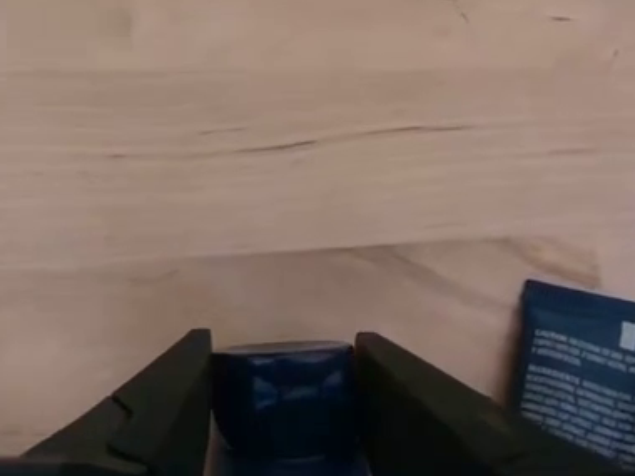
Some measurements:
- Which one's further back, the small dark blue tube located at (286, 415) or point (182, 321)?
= point (182, 321)
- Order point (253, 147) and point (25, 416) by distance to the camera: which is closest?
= point (25, 416)
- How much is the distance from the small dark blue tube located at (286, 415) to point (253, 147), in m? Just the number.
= 0.062
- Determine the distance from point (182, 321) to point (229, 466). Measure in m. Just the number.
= 0.034
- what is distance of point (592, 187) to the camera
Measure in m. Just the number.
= 0.143
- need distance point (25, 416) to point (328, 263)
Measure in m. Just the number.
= 0.071
